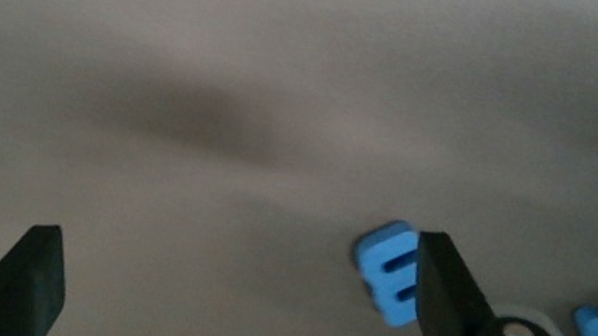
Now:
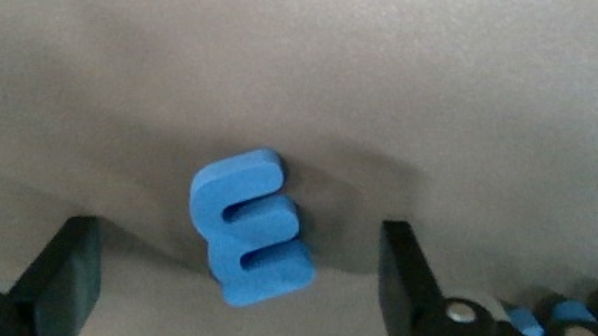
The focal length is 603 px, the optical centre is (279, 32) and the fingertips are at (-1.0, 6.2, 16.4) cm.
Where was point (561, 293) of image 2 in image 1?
out of view
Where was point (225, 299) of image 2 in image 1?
[385, 322]
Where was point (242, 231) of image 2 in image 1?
[397, 277]
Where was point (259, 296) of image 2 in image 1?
[409, 318]
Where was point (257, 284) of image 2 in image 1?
[408, 310]
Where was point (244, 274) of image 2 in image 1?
[399, 305]
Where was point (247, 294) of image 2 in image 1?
[401, 318]
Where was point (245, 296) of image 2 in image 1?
[400, 319]
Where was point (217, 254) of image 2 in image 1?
[380, 293]
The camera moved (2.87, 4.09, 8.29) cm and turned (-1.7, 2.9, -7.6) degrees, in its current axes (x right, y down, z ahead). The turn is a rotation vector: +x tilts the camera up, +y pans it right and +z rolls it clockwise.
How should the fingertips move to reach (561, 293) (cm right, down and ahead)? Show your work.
Same point in image 1: out of view, so can't triangulate
Depth ≈ 16.7 cm
Right of the camera = (x - centre x) · depth / focal length = (561 - 279) · 16.7 / 603 = 7.8 cm
Down from the camera = (y - centre y) · depth / focal length = (293 - 32) · 16.7 / 603 = 7.2 cm
Offset = (right, down, depth) - fingertips = (7.8, 7.2, 16.7) - (-1.0, 6.2, 16.4) = (8.8, 1.0, 0.3) cm
Is that point where the fingertips would close? no
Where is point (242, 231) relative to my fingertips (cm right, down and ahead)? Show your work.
Same point in image 1: (397, 277)
Lens distortion: small
Without the rotation = (397, 277) rotated by (1.7, -2.9, 7.6) degrees = (333, 266)
Parallax in x = 333 - 242 = 91 px
Pixels from centre = 333 - 279 = 54 px
Depth = (focal length · move right - pixels from centre · move ahead) / parallax = (603 · 2.87 - 54 · 8.29) / 91 = (1730.61 - 447.66) / 91 = 1282.95 / 91 = 14.1 cm
Right of the camera = (x - centre x) · depth / focal length = (242 - 279) · 14.1 / 603 = -0.9 cm
Down from the camera = (y - centre y) · depth / focal length = (231 - 32) · 14.1 / 603 = 4.7 cm
Offset = (right, down, depth) - fingertips = (-0.9, 4.7, 14.1) - (-1.0, 6.2, 16.4) = (0.1, -1.5, -2.3) cm
Is that point where the fingertips would close? maybe
